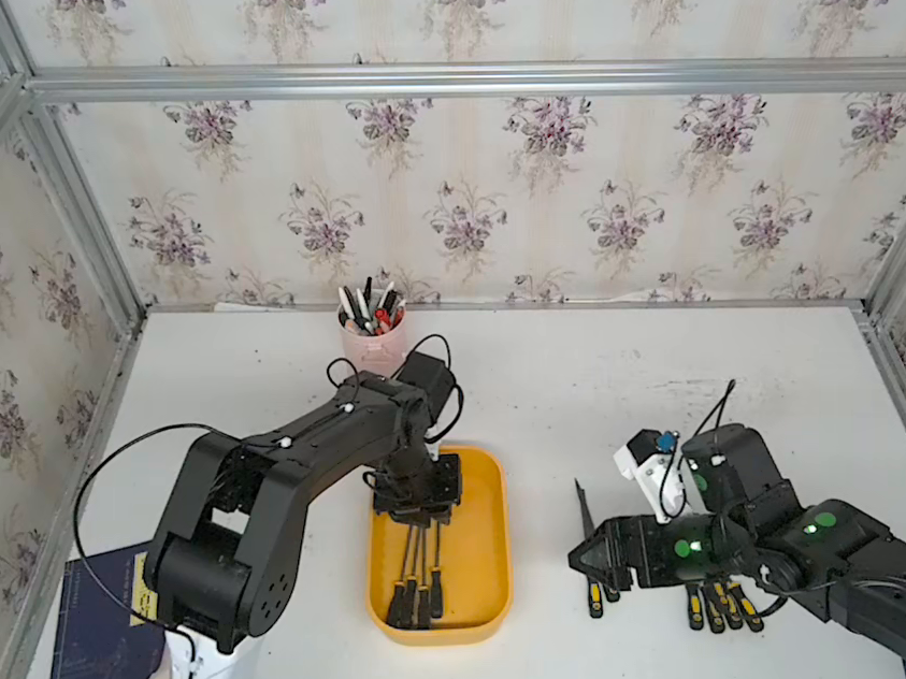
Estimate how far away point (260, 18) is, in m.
0.931
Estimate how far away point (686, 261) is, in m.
1.218
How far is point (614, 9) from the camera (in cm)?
93.4
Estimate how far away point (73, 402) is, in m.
1.115
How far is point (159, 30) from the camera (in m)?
0.935
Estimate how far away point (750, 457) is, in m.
0.634
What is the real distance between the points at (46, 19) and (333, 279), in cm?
49.3
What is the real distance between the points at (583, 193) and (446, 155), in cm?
20.4
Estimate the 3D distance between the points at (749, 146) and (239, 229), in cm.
73.6
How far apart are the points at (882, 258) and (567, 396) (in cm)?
54.8
